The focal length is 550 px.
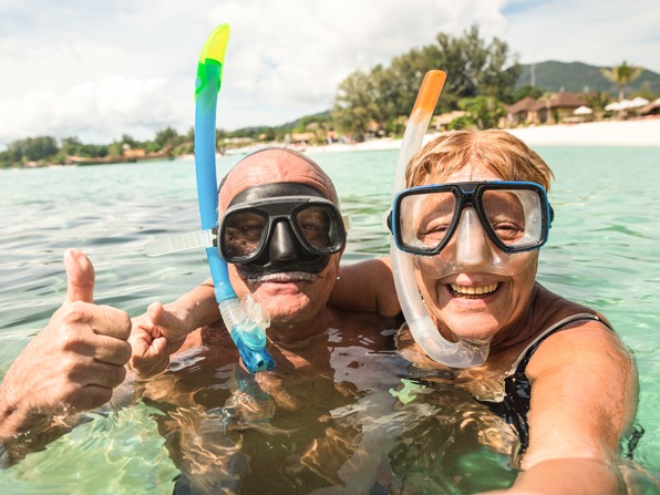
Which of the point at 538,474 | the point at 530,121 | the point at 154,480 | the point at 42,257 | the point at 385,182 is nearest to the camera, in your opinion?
the point at 538,474

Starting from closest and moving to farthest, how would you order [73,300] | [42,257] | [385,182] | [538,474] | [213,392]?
[538,474] < [73,300] < [213,392] < [42,257] < [385,182]

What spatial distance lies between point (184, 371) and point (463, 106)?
148 ft

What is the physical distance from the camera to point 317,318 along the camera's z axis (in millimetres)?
2557

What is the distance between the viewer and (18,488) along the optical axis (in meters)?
1.86

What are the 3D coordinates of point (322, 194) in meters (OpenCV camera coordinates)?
(-0.03, -0.23, 2.35)

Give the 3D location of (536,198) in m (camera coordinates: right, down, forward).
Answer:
(0.72, -0.17, 1.90)

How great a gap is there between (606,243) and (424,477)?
4.58m

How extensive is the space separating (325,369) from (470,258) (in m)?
0.93

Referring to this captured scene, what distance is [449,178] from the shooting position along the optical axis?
2.01 metres

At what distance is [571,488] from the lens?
3.88 feet

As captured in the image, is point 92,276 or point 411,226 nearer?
point 92,276

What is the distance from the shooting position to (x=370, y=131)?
58.3 meters

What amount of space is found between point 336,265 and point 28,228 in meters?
8.09

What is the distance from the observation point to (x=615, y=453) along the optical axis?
145 cm

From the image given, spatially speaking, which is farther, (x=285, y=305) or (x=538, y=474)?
(x=285, y=305)

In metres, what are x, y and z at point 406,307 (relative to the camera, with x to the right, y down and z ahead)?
(0.31, 0.24, 2.19)

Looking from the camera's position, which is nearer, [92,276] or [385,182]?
[92,276]

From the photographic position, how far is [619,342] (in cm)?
184

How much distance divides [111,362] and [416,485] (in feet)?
3.27

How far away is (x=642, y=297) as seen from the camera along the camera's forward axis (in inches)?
148

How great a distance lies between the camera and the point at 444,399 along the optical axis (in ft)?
7.17

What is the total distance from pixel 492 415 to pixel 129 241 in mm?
5944
